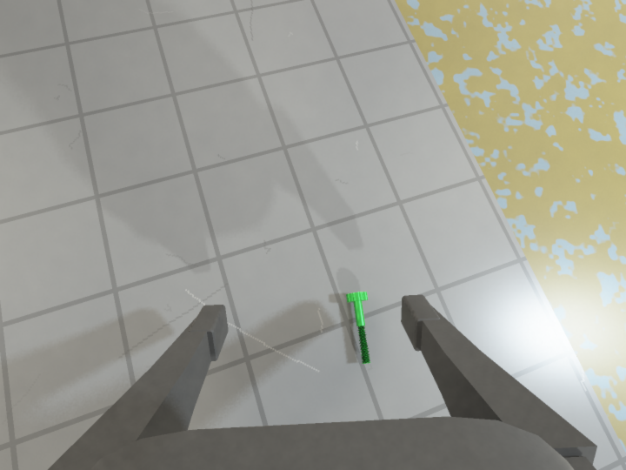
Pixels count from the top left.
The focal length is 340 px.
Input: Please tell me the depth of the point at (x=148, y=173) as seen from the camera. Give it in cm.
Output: ~17.1 centimeters
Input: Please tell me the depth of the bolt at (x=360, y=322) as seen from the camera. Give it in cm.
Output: ~15.2 centimeters
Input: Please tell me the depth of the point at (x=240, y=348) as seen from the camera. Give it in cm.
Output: ~15.1 centimeters
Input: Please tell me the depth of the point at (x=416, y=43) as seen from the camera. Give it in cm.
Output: ~20.8 centimeters
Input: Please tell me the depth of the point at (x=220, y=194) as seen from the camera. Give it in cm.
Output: ~17.1 centimeters
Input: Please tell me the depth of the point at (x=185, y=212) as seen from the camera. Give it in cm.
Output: ~16.7 centimeters
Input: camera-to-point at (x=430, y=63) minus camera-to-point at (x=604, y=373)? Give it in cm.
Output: ~4.4 centimeters
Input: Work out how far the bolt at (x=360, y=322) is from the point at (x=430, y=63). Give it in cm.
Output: ~16.1 centimeters
